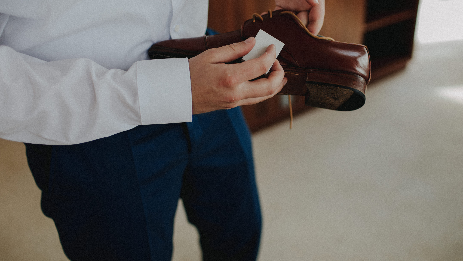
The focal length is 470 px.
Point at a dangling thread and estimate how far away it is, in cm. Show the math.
Location: (290, 110)
Edge pixels: (289, 94), (291, 128)
Span in pixels = √((291 - 289)² + (128 - 94)²) = 34 px
Actual span ≈ 4.7 cm
Distance from the camera = focal length · actual span / span in pixels = 470 · 4.7 / 34 = 65.0 cm
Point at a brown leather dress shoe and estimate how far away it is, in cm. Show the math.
Location: (297, 59)
Edge pixels: (153, 45), (369, 78)
Span in pixels = √((369 - 153)² + (78 - 45)²) = 219 px
Actual span ≈ 27.4 cm
Distance from the camera = focal length · actual span / span in pixels = 470 · 27.4 / 219 = 58.8 cm
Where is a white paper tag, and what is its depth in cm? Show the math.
Location: (263, 45)
Edge pixels: (242, 58), (277, 39)
Span in pixels = √((277 - 242)² + (58 - 39)²) = 40 px
Actual span ≈ 5.0 cm
Distance from the camera = focal length · actual span / span in pixels = 470 · 5.0 / 40 = 58.8 cm
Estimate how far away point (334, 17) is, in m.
1.47
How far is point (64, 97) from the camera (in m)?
0.49
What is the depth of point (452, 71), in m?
1.76
